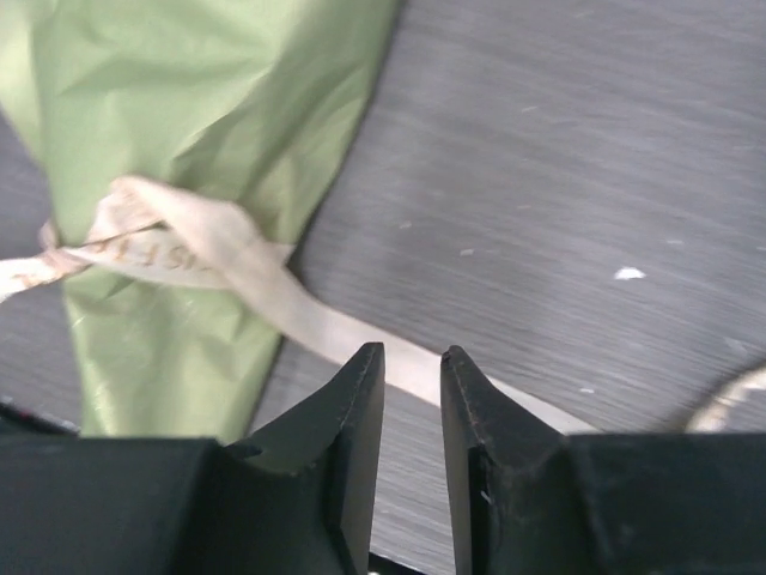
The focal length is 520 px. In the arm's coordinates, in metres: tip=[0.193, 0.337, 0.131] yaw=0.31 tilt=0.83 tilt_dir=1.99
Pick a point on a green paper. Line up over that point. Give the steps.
Green paper: at (202, 95)
Where the gripper would land: (441, 317)
Error right in the image ≈ -0.085 m
Error up in the image ≈ 0.092 m
Image right, in the arm's axes = (cos(yaw), sin(yaw)) = (cos(0.31), sin(0.31)) = (0.952, 0.305)
Image up, in the arm's axes = (-sin(yaw), cos(yaw)) = (-0.305, 0.952)
Move = error right · image right + error up · image up = -0.085 · (0.952, 0.305) + 0.092 · (-0.305, 0.952) = (-0.109, 0.062) m
New position = tip + move = (0.193, 0.337) + (-0.109, 0.062) = (0.084, 0.399) m
Length of the move = √((-0.109)² + 0.062²) = 0.125 m
Lined up before the move (within 0.02 m)? 0.125 ≥ 0.02, so no
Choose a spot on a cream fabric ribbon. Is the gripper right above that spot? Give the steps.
Cream fabric ribbon: at (208, 252)
Where the gripper would land: (441, 317)
Error right in the image ≈ -0.085 m
Error up in the image ≈ 0.033 m
Image right, in the arm's axes = (cos(yaw), sin(yaw)) = (cos(0.31), sin(0.31)) = (0.952, 0.305)
Image up, in the arm's axes = (-sin(yaw), cos(yaw)) = (-0.305, 0.952)
Move = error right · image right + error up · image up = -0.085 · (0.952, 0.305) + 0.033 · (-0.305, 0.952) = (-0.091, 0.005) m
New position = tip + move = (0.193, 0.337) + (-0.091, 0.005) = (0.102, 0.342) m
Length of the move = √((-0.091)² + 0.005²) = 0.091 m
Lined up (within 0.02 m)? 0.091 ≥ 0.02, so no
